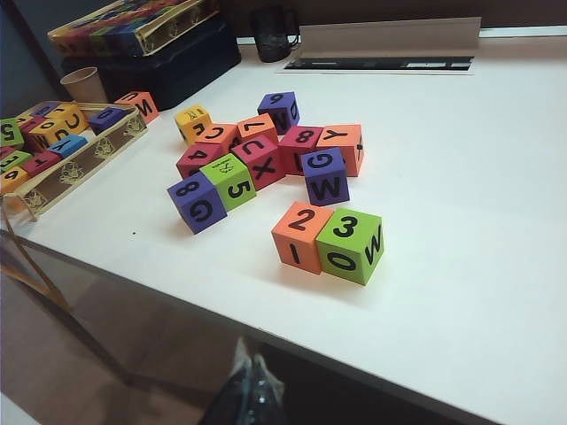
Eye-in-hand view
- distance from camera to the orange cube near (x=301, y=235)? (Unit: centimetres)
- 40.7 centimetres.
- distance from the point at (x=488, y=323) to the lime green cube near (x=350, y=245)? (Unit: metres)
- 0.135 metres.
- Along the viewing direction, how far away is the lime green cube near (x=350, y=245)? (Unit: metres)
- 0.384 metres.
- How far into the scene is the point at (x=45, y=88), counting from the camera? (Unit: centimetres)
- 217.5 centimetres.
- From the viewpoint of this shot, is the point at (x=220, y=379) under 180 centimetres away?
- Yes.
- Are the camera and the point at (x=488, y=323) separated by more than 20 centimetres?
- Yes.
